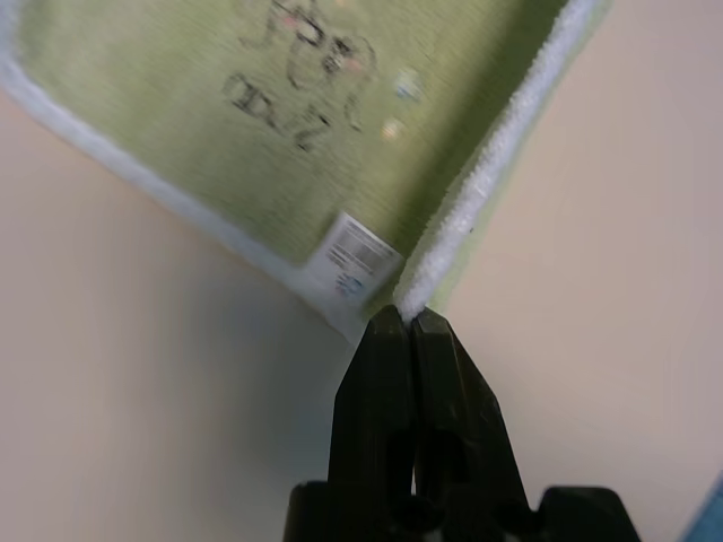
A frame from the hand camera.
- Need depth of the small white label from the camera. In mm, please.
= 160
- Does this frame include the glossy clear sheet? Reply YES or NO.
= NO
